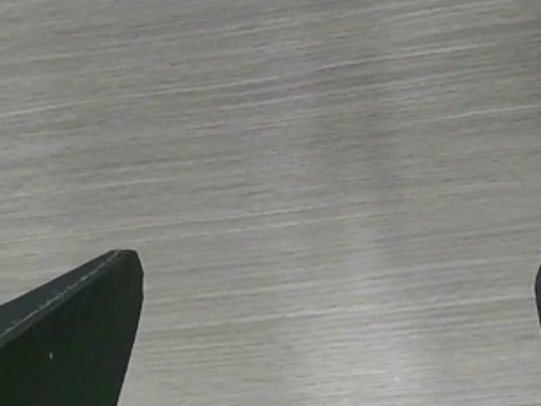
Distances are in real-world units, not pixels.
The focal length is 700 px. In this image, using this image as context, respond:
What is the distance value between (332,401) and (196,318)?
79mm

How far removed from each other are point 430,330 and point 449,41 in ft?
0.456

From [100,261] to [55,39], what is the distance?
0.849 feet

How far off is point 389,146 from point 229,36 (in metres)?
0.096

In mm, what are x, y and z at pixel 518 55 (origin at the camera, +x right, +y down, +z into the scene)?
(117, -70, 316)

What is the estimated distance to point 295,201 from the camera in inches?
13.46

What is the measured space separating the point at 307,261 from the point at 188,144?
8.3cm

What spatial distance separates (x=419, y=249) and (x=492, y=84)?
0.282 ft

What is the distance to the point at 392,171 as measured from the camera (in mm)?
331

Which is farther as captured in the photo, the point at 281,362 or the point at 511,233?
the point at 281,362

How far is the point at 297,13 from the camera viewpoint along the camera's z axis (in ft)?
1.109

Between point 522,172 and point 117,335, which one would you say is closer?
point 117,335

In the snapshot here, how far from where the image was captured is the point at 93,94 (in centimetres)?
36.2

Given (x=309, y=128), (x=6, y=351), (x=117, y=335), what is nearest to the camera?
(x=6, y=351)

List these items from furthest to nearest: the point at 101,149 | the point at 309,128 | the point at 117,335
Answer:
1. the point at 101,149
2. the point at 309,128
3. the point at 117,335

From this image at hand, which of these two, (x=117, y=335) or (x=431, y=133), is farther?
(x=431, y=133)

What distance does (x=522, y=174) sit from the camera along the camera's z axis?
318mm

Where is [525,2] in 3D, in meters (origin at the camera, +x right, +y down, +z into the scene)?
(0.120, -0.095, 0.314)

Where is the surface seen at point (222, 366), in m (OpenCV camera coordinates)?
(-0.023, 0.081, 0.354)

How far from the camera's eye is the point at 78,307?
12.1 centimetres

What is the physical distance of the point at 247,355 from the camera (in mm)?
351

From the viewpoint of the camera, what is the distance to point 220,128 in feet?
1.144

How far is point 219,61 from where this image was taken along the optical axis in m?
0.347
